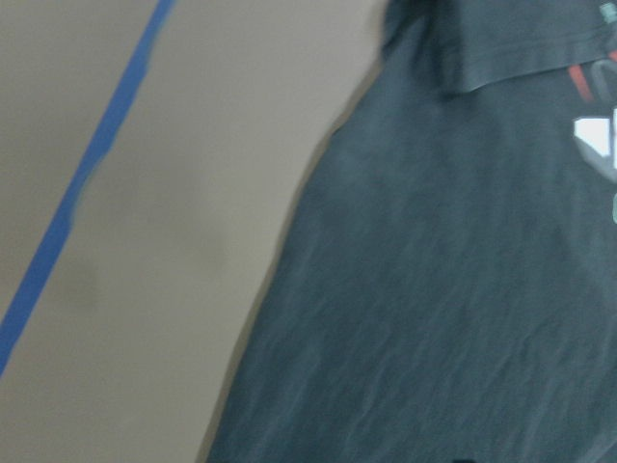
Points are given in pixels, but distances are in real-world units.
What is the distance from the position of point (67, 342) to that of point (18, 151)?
0.307 ft

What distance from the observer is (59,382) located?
215 mm

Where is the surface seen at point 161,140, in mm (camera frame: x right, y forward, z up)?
(-77, 234, 49)

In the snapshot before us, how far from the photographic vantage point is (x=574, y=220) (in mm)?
348

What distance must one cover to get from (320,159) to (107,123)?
0.385 feet

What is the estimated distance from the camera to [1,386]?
0.206 meters

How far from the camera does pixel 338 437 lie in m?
0.267

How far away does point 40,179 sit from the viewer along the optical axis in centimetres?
21.3

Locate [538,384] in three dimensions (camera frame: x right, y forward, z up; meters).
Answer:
(0.168, 0.327, -0.110)

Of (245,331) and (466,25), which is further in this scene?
(466,25)

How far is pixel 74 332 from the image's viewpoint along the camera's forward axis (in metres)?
0.217

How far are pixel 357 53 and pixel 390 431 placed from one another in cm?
23.8

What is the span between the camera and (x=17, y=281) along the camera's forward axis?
0.209 metres

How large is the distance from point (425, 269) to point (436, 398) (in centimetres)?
8.5

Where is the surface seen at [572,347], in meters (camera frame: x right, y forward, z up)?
(0.201, 0.341, -0.087)

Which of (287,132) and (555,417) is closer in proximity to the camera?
(287,132)

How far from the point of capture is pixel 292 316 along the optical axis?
25.9cm

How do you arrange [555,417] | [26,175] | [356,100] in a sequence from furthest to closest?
[555,417] → [356,100] → [26,175]

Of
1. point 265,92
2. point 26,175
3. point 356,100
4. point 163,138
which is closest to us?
point 26,175

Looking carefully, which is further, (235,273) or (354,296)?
(354,296)

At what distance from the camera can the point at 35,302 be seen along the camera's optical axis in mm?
211

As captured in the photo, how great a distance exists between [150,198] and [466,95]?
0.721 feet

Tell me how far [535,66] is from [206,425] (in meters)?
0.332
